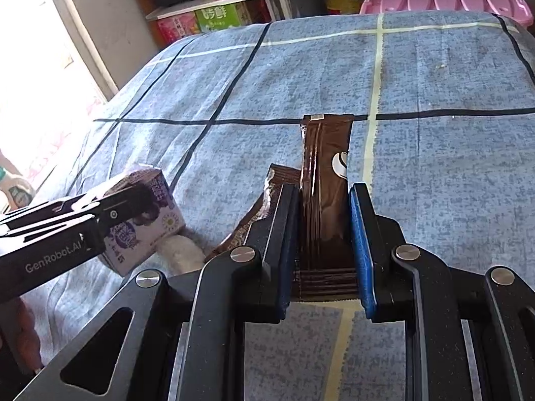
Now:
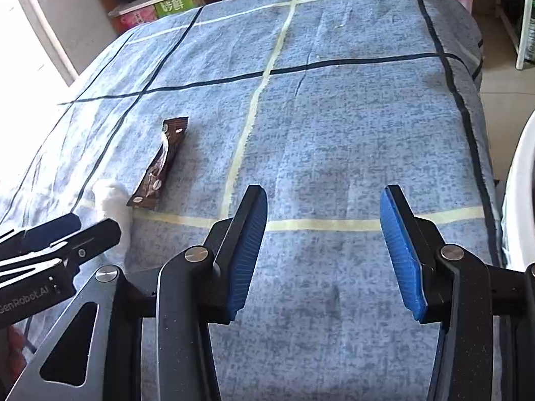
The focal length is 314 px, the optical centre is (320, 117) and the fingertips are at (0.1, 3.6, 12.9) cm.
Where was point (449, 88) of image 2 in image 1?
out of view
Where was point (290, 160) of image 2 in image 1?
[426, 231]
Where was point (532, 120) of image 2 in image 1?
out of view
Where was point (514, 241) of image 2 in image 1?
out of view
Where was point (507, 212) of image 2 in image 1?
out of view
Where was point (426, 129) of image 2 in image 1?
out of view
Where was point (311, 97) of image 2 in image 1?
[437, 156]
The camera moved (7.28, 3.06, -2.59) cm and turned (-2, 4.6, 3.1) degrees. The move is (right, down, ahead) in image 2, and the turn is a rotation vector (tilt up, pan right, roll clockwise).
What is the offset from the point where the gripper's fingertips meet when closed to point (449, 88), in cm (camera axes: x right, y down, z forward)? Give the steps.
In image 1: out of view, so can't triangulate
Depth by eye ≈ 22.6 cm
Right of the camera ≈ 9.9 cm
Down from the camera ≈ -2.2 cm
From the fingertips = (right, down, depth) - fingertips = (9.9, -2.2, 22.6) - (0.1, 3.6, 12.9) = (9.8, -5.8, 9.7) cm
Is that point where the fingertips would close? no
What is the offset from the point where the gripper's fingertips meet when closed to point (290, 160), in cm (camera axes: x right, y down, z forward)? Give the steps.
In image 1: (426, 231)
Lens distortion: too large to triangulate
Depth by eye ≈ 20.5 cm
Right of the camera = (x - centre x) × depth / focal length = (290 - 320) × 20.5 / 314 = -2.0 cm
Down from the camera = (y - centre y) × depth / focal length = (160 - 117) × 20.5 / 314 = 2.8 cm
From the fingertips = (right, down, depth) - fingertips = (-2.0, 2.8, 20.5) - (0.1, 3.6, 12.9) = (-2.1, -0.8, 7.6) cm
Is that point where the fingertips would close? no
